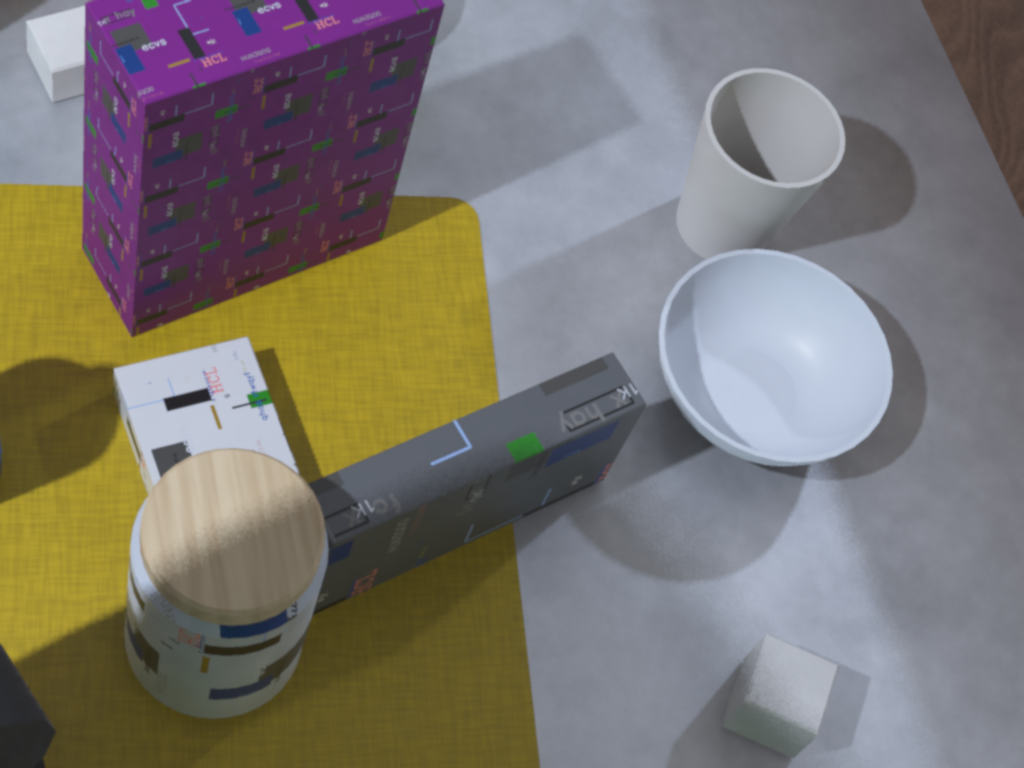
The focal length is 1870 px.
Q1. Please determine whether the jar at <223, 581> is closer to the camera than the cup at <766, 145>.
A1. Yes.

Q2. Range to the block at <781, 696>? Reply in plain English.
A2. The picture puts the block at <781, 696> at a depth of 94.5cm.

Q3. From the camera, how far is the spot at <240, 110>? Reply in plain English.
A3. In this image, the depth of the spot at <240, 110> is roughly 87.8cm.

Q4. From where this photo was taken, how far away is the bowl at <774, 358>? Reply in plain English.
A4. Seen from the camera, the bowl at <774, 358> lies at a depth of 108.9cm.

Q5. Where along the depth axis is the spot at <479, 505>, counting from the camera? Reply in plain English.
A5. The z-distance from the camera to the spot at <479, 505> is 94.7cm.

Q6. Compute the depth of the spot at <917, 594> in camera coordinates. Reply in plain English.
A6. The spot at <917, 594> has a depth from the camera of 103.8cm.

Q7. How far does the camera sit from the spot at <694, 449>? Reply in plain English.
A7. In this image, the depth of the spot at <694, 449> is roughly 105.3cm.

